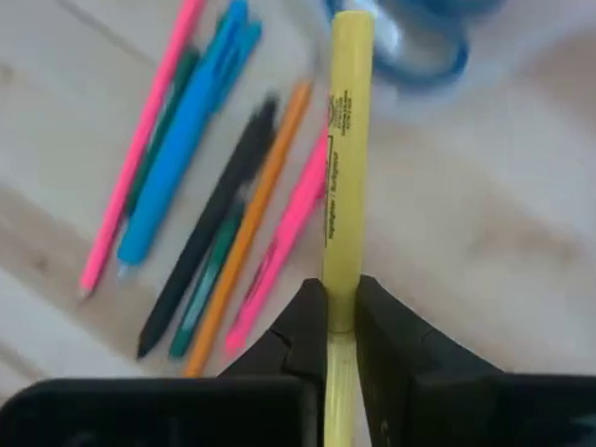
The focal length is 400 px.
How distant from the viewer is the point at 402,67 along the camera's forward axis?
17.8 cm

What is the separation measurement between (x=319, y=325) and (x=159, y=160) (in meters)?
0.139

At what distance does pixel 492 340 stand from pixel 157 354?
0.546 feet

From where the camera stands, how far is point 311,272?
19.7cm

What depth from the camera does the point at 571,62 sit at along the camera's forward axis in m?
0.180

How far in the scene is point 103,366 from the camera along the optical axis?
0.209 metres

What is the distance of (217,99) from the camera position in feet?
0.615

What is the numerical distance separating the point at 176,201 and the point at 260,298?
2.46 inches

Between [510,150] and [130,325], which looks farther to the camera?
[130,325]

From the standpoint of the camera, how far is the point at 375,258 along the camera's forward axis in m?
0.194

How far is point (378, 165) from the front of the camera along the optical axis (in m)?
0.190

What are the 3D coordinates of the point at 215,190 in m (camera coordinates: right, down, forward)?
(-0.039, -0.016, 0.191)

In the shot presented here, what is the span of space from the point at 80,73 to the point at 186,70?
56 mm

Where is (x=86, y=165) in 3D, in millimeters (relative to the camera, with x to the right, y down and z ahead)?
(-105, -29, 200)

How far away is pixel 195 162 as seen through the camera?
0.196 meters
